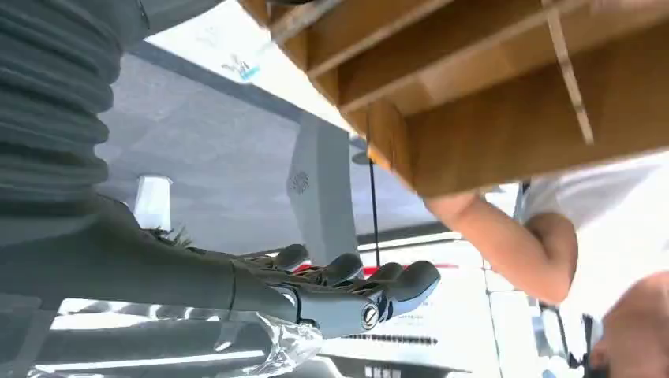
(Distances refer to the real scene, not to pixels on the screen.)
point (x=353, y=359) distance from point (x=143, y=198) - 3364mm
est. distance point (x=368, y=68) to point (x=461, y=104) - 82mm
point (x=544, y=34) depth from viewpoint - 181mm
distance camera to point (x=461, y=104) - 224mm
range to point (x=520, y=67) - 201mm
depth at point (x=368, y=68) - 176mm
